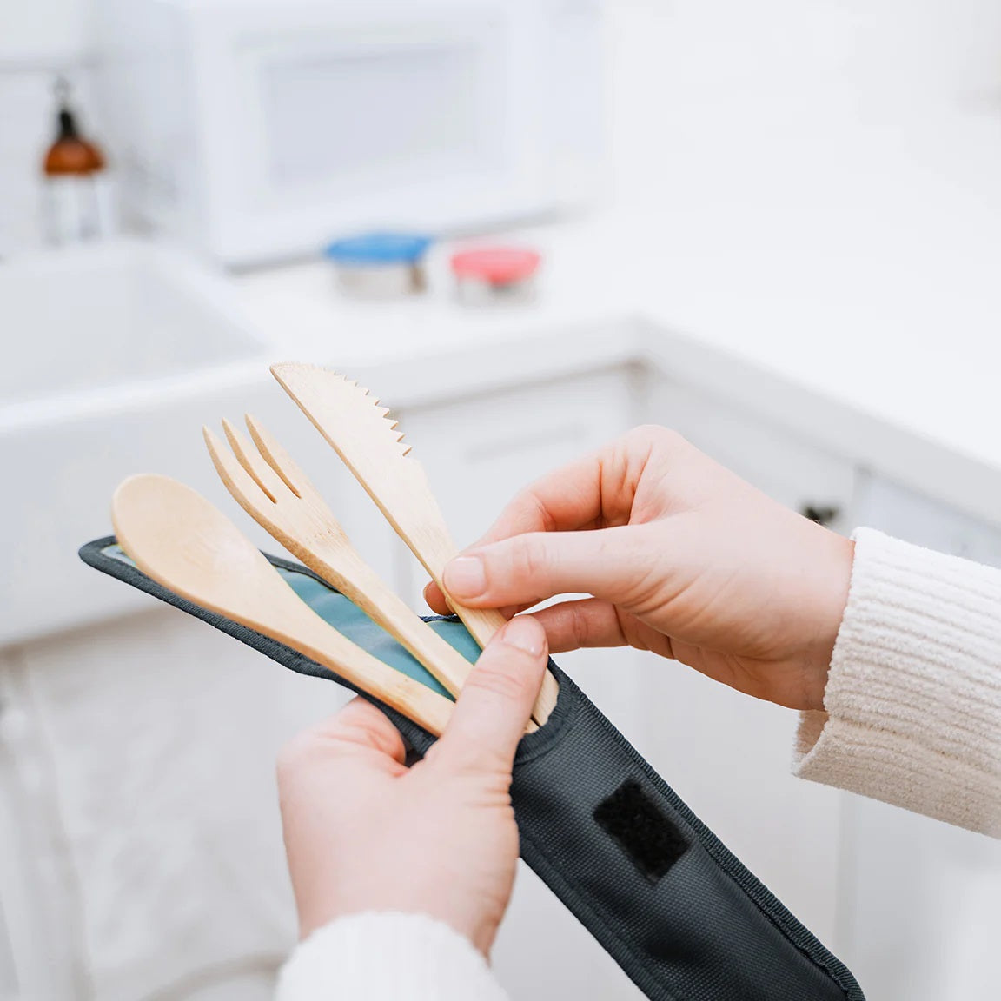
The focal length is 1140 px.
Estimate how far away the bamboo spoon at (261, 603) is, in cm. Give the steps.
Edge pixels: (115, 494), (445, 730)
Real span across the line of sight: about 16.8 cm
Apparent span = sqrt((445 - 115)^2 + (730 - 494)^2) = 406 px
Depth = focal length * real span / apparent span = 1140 * 16.8 / 406 = 47.2 cm
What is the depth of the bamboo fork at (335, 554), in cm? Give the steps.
Edge pixels: (224, 430), (459, 693)
Real span across the line of sight: about 16.1 cm
Apparent span = sqrt((459 - 224)^2 + (693 - 430)^2) = 353 px
Depth = focal length * real span / apparent span = 1140 * 16.1 / 353 = 52.0 cm
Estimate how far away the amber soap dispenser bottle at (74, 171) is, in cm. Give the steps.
Edge pixels: (63, 79), (73, 244)
Real span across the line of sight: about 16.9 cm
Apparent span = sqrt((73 - 63)^2 + (244 - 79)^2) = 165 px
Depth = focal length * real span / apparent span = 1140 * 16.9 / 165 = 116.8 cm
